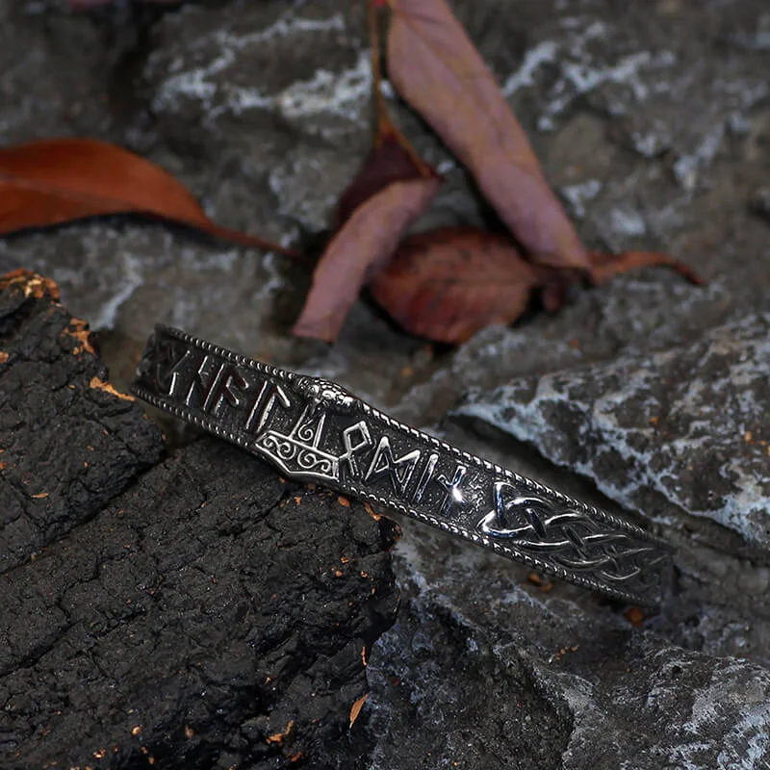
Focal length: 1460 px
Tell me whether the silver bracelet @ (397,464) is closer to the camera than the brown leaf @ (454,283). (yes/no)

yes

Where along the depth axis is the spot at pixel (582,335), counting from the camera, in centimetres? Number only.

19.7

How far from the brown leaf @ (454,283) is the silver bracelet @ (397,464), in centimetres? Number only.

4.0

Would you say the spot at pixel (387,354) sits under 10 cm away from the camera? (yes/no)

no

